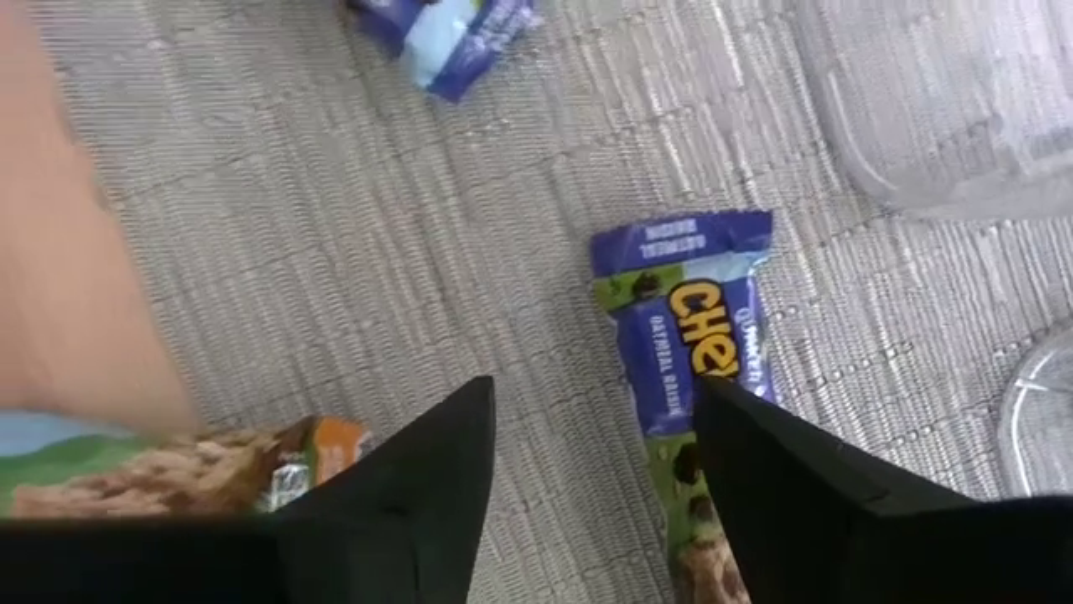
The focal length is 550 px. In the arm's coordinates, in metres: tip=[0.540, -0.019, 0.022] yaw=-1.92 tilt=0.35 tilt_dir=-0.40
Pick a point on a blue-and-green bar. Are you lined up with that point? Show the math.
Blue-and-green bar: at (688, 336)
Spot straight below the gripper: (585, 376)
Error right in the picture ~ 0.023 m
Error up in the picture ~ 0.010 m
Picture right, in the arm's axes = (cos(yaw), sin(yaw)) = (cos(-1.92), sin(-1.92)) = (-0.342, -0.940)
Picture up, in the arm's axes = (-sin(yaw), cos(yaw)) = (0.940, -0.342)
Move = error right * picture right + error up * picture up = 0.023 * (-0.342, -0.940) + 0.010 * (0.940, -0.342) = (0.002, -0.025) m
Goal = tip + move = (0.540, -0.019) + (0.002, -0.025) = (0.542, -0.044) m
Distance to move = sqrt(0.002**2 + (-0.025)**2) = 0.025 m
Lined up (within 0.02 m)? 0.025 >= 0.02, so no
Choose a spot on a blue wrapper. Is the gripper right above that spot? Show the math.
Blue wrapper: at (446, 31)
Spot straight below the gripper: (585, 376)
Error right in the picture ~ -0.032 m
Error up in the picture ~ 0.079 m
Picture right, in the arm's axes = (cos(yaw), sin(yaw)) = (cos(-1.92), sin(-1.92)) = (-0.342, -0.940)
Picture up, in the arm's axes = (-sin(yaw), cos(yaw)) = (0.940, -0.342)
Move = error right * picture right + error up * picture up = -0.032 * (-0.342, -0.940) + 0.079 * (0.940, -0.342) = (0.085, 0.003) m
Goal = tip + move = (0.540, -0.019) + (0.085, 0.003) = (0.625, -0.016) m
Distance to move = sqrt(0.085**2 + 0.003**2) = 0.085 m
Lined up (within 0.02 m)? 0.085 >= 0.02, so no
